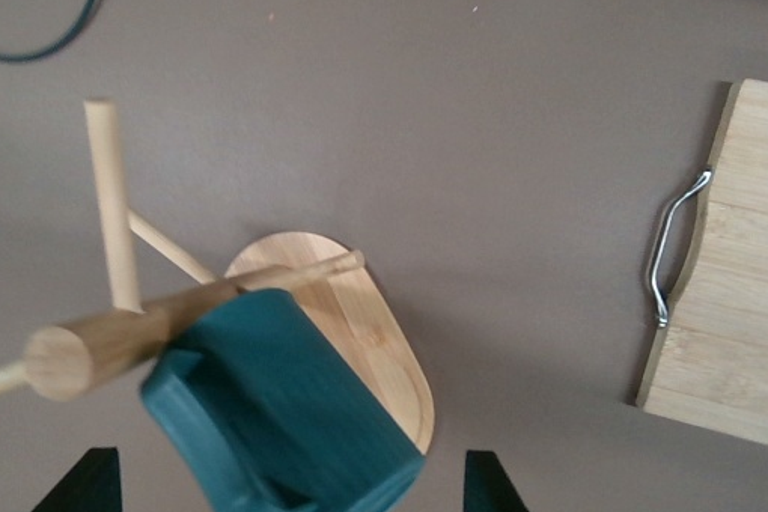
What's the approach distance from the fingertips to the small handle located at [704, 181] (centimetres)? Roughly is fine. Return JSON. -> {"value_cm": 25}
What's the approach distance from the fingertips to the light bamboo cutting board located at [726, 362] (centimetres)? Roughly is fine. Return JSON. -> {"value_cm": 24}
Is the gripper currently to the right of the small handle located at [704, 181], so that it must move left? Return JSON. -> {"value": false}
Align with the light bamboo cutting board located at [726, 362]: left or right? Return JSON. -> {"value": "right"}
